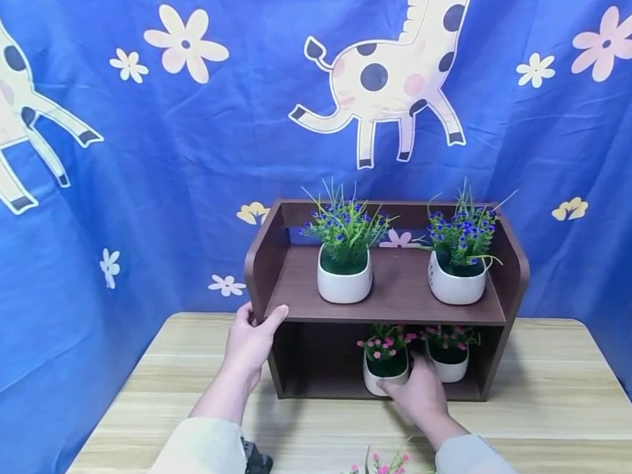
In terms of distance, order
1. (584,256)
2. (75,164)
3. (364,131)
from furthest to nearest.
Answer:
(584,256)
(75,164)
(364,131)

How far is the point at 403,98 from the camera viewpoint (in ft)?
1.806

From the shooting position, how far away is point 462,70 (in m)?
0.538

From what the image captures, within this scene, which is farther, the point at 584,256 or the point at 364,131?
the point at 584,256

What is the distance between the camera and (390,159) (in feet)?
2.098

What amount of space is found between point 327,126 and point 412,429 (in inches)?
23.82

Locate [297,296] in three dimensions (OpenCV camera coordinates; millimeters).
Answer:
(-27, 106, 639)

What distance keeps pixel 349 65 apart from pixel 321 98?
66 mm

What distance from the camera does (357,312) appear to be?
23.78 inches

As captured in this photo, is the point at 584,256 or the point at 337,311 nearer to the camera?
the point at 337,311

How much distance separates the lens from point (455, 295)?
1.932 feet

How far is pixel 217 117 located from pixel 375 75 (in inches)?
9.89

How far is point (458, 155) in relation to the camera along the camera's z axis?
2.052 ft

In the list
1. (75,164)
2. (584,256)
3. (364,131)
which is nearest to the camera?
(364,131)

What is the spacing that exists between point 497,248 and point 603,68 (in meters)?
0.344

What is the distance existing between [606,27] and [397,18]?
0.298 metres

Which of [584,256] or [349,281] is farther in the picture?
[584,256]

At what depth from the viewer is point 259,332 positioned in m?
0.580

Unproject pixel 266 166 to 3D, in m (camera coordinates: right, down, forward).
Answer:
(-0.082, -0.132, 0.660)

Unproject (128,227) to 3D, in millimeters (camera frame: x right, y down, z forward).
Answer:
(-347, -21, 789)

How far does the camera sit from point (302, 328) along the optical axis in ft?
2.795

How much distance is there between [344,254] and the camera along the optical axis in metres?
0.591

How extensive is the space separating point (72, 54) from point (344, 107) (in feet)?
1.261
